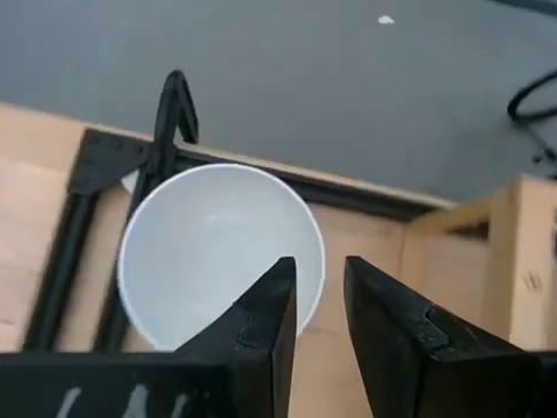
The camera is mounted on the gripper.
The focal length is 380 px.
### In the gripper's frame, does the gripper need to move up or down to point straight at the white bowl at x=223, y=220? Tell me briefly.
It's down.

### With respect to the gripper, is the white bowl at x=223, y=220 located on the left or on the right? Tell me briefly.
Left.

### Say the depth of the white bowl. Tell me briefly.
Looks like 34.2 centimeters.

